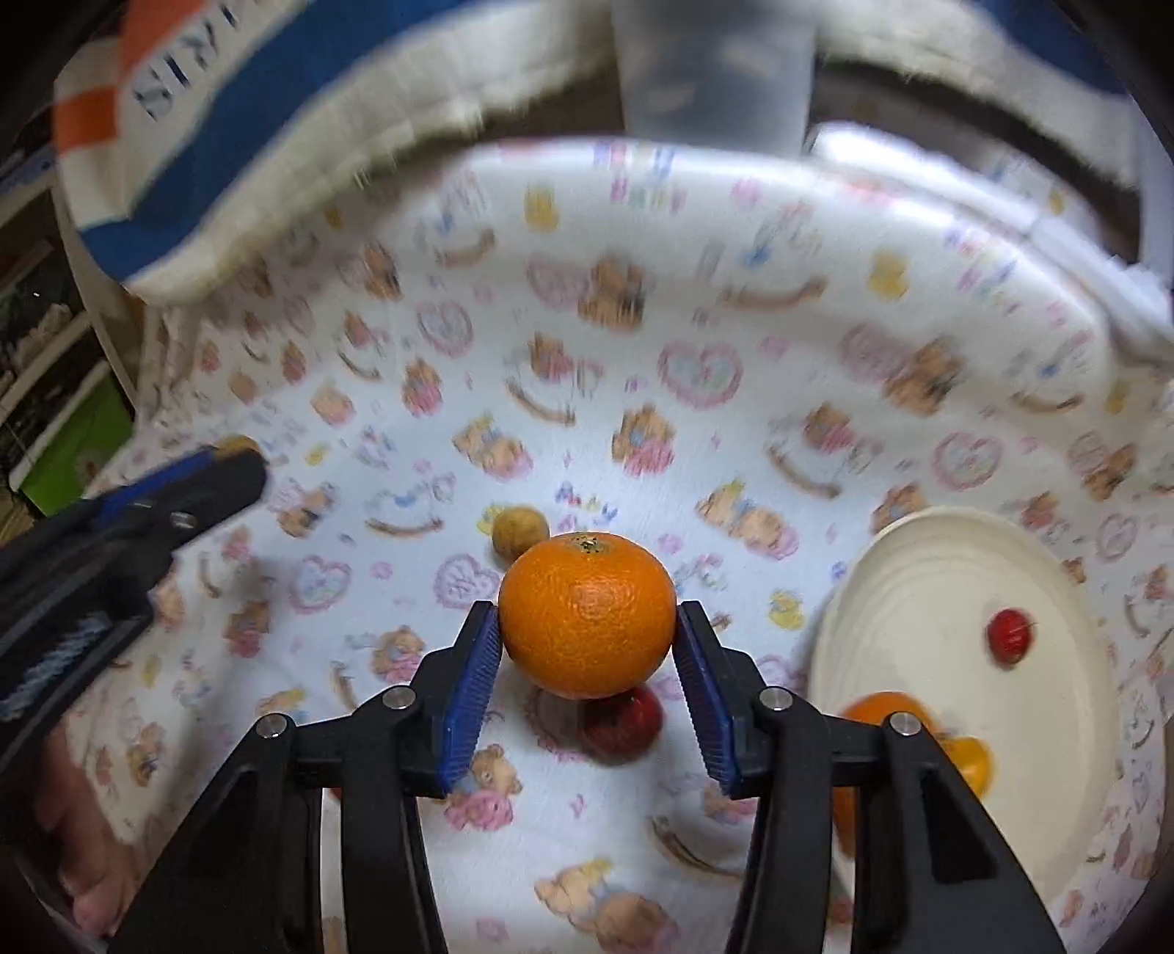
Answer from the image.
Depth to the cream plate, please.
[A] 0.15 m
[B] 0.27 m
A
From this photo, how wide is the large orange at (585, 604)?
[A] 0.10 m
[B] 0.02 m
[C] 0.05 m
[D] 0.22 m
C
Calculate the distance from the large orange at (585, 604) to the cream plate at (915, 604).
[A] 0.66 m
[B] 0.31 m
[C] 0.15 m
C
